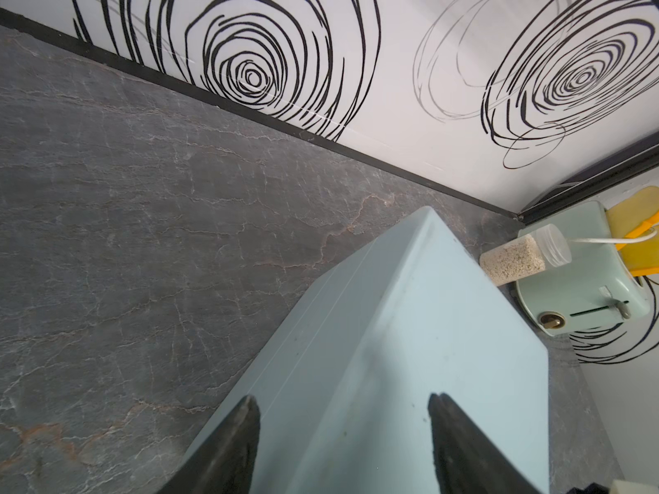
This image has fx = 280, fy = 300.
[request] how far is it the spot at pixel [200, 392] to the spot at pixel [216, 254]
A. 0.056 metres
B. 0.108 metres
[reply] B
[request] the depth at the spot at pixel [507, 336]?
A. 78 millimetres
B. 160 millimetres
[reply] B
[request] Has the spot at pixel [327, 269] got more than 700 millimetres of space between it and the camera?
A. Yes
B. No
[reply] B
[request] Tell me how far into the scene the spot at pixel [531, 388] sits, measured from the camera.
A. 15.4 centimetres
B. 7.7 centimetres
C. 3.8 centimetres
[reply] A
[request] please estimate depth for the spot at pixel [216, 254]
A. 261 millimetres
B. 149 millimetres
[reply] A
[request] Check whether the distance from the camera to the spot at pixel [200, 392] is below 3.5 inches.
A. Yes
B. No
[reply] B
